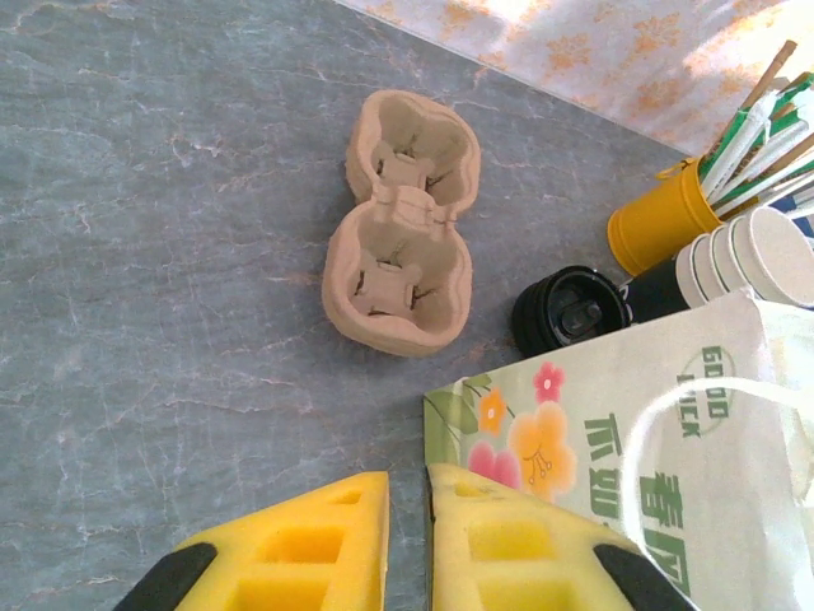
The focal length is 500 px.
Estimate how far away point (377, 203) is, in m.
0.370
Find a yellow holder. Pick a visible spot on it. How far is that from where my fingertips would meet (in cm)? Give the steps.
Where the fingertips would meet: at (407, 492), depth ≈ 9.4 cm
Yellow holder: at (649, 229), depth ≈ 51.8 cm
Ahead = object depth − fingertip depth = 51.8 − 9.4 = 42.4 cm
Right of the fingertips ≈ 25.8 cm
Down from the fingertips ≈ -11.5 cm
Distance = √(ahead² + right² + down²) = √(42.4² + 25.8² + (-11.5)²) = 50.9 cm
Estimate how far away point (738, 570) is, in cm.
16.2
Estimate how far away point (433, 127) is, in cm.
42.3
